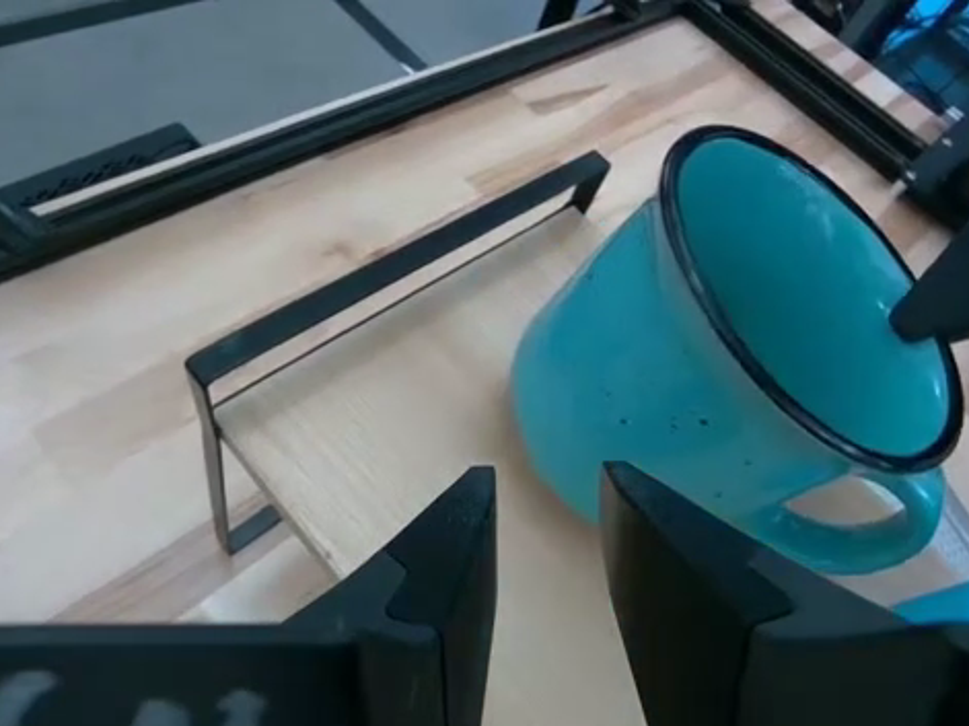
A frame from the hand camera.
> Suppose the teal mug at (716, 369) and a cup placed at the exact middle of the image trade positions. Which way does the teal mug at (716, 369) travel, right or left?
left
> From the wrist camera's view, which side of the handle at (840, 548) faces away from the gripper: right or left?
right
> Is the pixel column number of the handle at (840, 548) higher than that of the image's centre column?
yes
